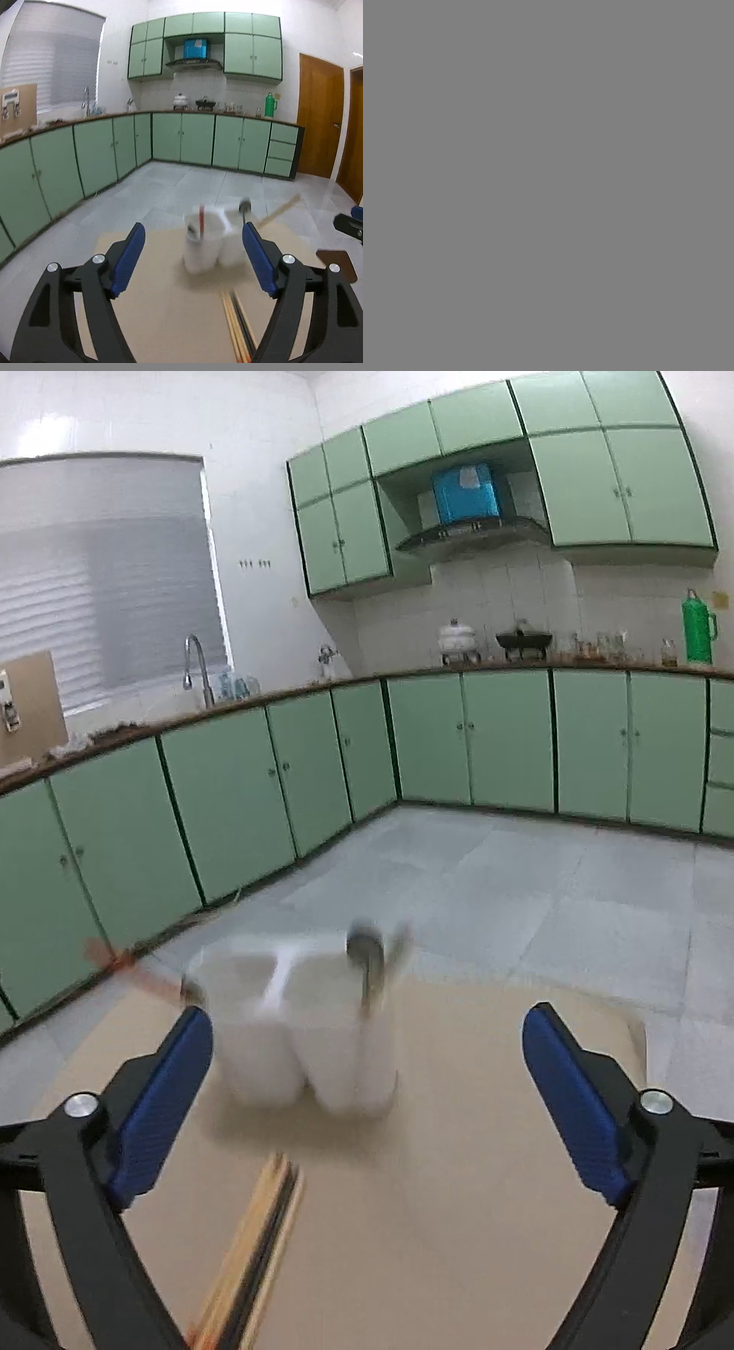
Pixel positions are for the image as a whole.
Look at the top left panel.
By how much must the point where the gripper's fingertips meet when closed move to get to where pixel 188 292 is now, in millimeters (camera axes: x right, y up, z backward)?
(0, -178, -152)

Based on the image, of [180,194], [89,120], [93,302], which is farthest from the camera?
[180,194]

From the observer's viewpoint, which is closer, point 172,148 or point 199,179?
point 199,179

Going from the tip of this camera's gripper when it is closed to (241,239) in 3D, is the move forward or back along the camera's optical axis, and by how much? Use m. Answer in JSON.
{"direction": "forward", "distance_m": 0.159}

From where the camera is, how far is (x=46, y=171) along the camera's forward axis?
3.379ft

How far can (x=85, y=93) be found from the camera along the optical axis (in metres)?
1.570

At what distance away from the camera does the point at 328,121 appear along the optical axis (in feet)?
6.167

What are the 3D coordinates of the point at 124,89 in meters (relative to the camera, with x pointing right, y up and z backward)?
(-0.950, 1.474, -2.384)

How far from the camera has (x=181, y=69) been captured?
229.9 centimetres

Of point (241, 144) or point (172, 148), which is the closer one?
point (241, 144)

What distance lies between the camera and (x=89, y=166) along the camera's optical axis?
146.6 centimetres

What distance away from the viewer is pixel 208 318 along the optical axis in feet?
0.747

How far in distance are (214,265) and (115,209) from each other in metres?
1.276

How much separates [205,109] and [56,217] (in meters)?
2.267

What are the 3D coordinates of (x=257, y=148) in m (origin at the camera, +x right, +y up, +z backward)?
(0.969, 0.428, -2.038)

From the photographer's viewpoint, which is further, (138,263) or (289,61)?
(289,61)

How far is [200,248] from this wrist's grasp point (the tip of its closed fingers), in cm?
16.9

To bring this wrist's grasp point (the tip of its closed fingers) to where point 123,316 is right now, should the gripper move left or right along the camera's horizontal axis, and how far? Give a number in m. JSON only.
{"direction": "left", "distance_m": 0.119}

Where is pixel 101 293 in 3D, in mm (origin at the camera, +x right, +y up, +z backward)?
(-34, -46, -54)

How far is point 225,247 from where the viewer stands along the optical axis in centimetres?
30.2

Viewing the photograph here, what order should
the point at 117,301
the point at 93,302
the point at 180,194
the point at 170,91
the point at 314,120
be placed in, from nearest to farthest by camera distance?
the point at 93,302 → the point at 117,301 → the point at 180,194 → the point at 314,120 → the point at 170,91

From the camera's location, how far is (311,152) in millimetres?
2199

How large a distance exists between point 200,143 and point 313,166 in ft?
6.472

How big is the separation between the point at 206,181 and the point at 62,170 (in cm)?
152.3

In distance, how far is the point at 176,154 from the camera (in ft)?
8.189

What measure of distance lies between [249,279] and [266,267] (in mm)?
301

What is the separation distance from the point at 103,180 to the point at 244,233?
179.5cm
